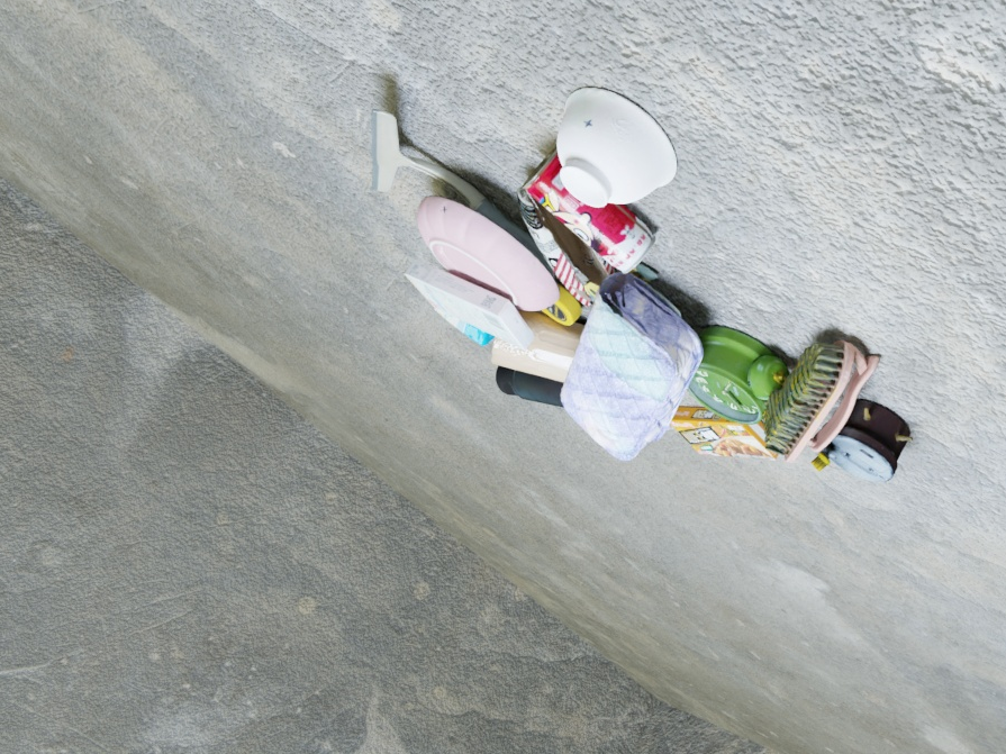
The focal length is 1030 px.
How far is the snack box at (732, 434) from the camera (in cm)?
132.5
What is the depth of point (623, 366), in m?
1.104
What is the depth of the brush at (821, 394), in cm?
103.0
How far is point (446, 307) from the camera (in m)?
1.331
